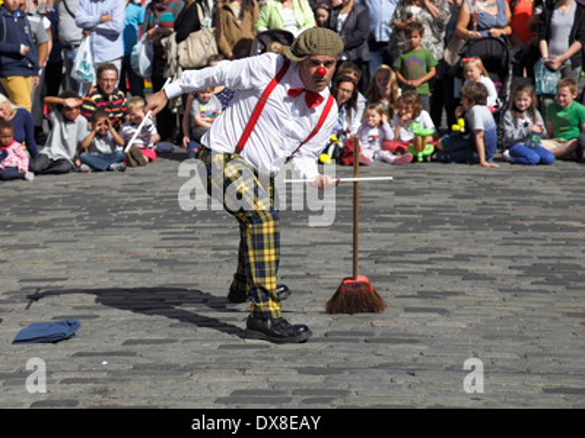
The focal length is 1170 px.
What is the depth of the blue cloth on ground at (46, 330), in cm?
655.5
